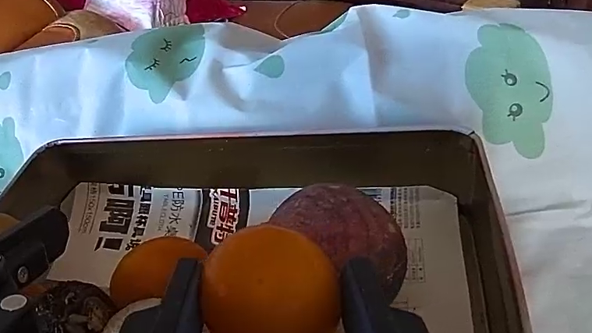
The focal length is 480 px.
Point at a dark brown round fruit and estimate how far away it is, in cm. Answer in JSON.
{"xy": [339, 217], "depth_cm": 14.7}
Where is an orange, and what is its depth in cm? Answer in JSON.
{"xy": [270, 295], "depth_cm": 10.3}
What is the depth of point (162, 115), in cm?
22.9
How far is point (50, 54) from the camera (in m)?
0.263
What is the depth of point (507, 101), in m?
0.201
